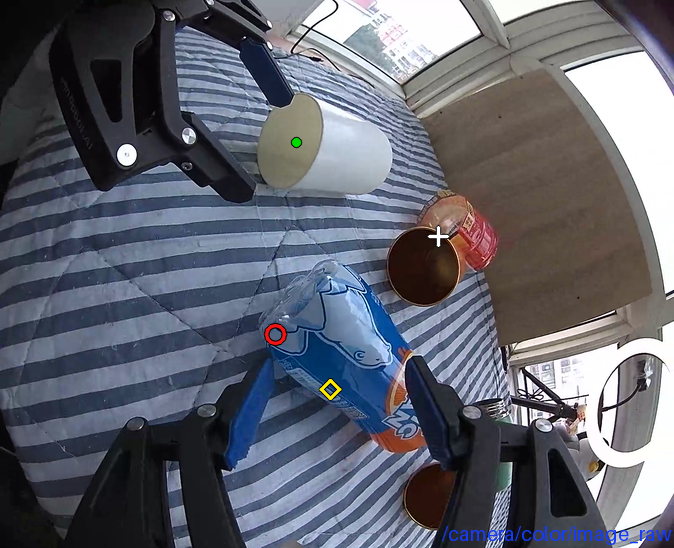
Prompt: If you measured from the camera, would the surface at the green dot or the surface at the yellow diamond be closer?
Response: the surface at the yellow diamond

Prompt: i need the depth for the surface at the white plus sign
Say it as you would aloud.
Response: two hundred eighteen millimetres

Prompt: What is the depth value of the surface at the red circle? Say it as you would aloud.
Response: one hundred twenty millimetres

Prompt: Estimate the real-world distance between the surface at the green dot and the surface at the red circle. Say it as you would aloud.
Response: one hundred twenty-two millimetres

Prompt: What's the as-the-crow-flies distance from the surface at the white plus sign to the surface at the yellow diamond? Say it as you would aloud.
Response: one hundred sixty-five millimetres

